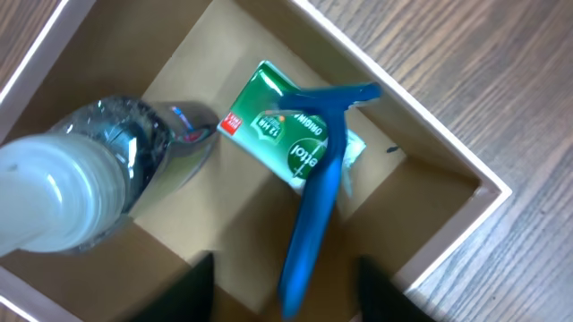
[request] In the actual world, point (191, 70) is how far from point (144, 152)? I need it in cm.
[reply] roughly 11.2 cm
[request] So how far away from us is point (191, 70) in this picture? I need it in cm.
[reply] 21.4 cm.
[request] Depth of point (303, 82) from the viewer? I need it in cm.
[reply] About 21.4 cm.
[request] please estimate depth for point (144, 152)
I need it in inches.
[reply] 4.8 in or so.
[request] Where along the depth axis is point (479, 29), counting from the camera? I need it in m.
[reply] It's about 0.204 m away.
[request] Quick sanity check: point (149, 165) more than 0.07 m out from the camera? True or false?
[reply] True.
